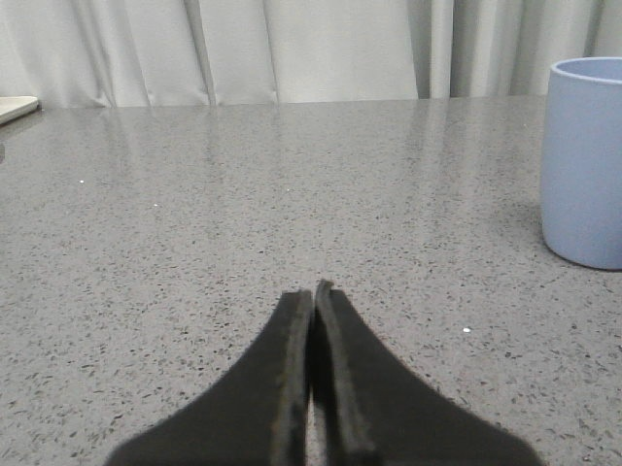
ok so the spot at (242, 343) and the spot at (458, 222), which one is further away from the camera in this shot The spot at (458, 222).
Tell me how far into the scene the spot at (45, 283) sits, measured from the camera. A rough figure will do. 0.28 m.
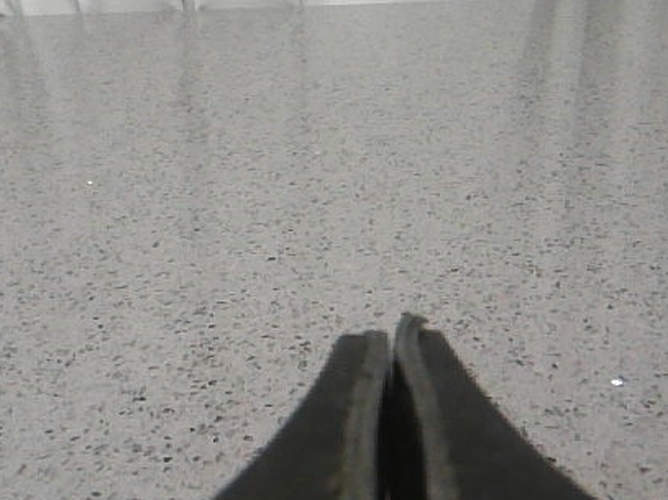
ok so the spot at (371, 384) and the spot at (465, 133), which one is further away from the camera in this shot The spot at (465, 133).
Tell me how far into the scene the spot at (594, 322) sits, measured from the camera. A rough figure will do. 0.25 m.
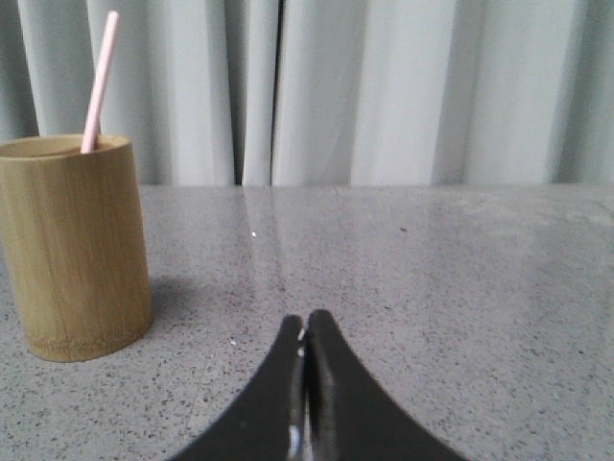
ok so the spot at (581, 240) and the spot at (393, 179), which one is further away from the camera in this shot The spot at (393, 179).
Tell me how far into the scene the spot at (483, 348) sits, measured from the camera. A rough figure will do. 0.31 m.
